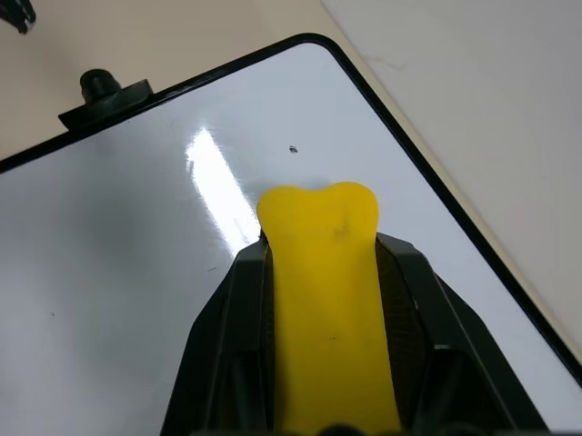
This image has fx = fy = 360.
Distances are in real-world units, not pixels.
What distance is there between the spot at pixel (424, 274) and the spot at pixel (294, 142)? Answer: Close to 6.4 cm.
At what distance from the camera does the spot at pixel (262, 93) appear? Answer: 12.5 cm from the camera.
How much distance separates the camera from the spot at pixel (316, 111)? Answer: That's 12.4 cm.
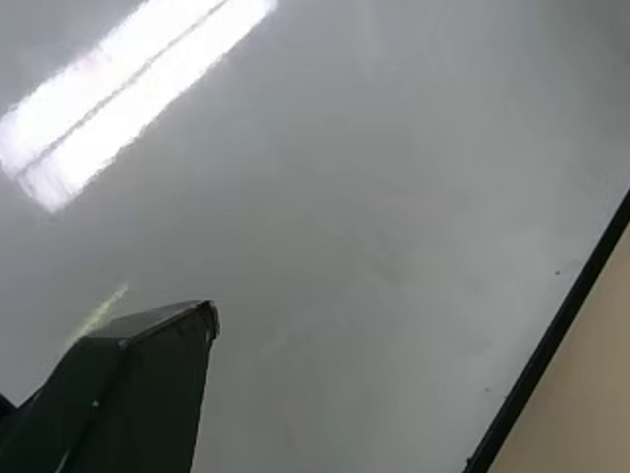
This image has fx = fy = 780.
What distance is there between the spot at pixel (593, 191) and the spot at pixel (473, 289)? Answer: Close to 4.3 cm.
At what distance from the camera does the spot at pixel (163, 440) appear? Answer: 8.4 cm from the camera.
How much distance separates the camera from the spot at pixel (515, 458)? Answer: That's 15.1 cm.
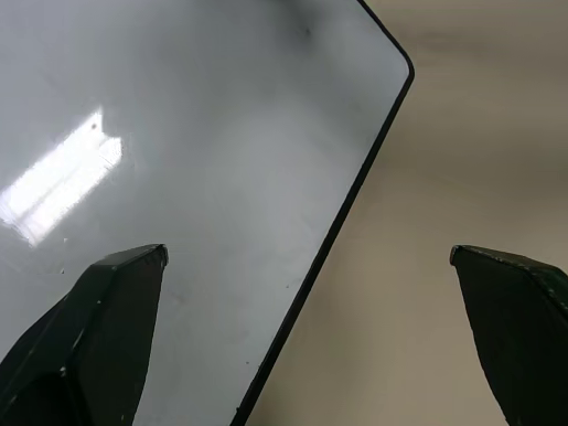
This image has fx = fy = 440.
What distance is there between the spot at pixel (223, 326) and the spot at pixel (195, 233)? Answer: Close to 3.2 cm.
At what distance from the camera does the spot at pixel (200, 332) appear? Answer: 13.6 cm from the camera.
How much distance separates the camera from the spot at pixel (223, 326)? Answer: That's 14.1 cm.
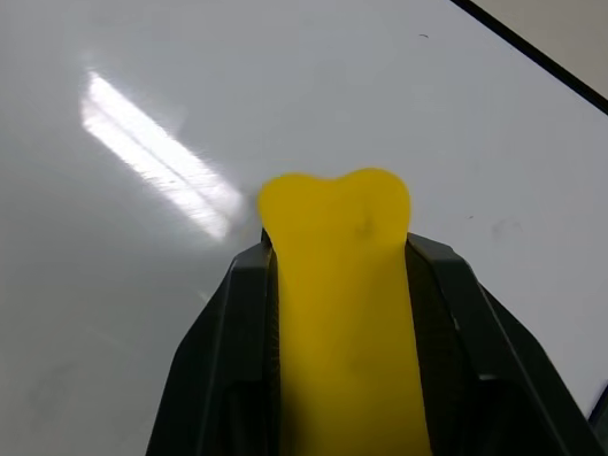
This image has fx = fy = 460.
What distance is there between the spot at pixel (602, 120) and the spot at pixel (366, 406)? Answer: Close to 12.4 cm.
At what distance from the camera does the spot at pixel (536, 368) appear? Answer: 6.5 cm from the camera.
How much distance separates the camera from the spot at pixel (577, 86)? Answer: That's 14.5 cm.
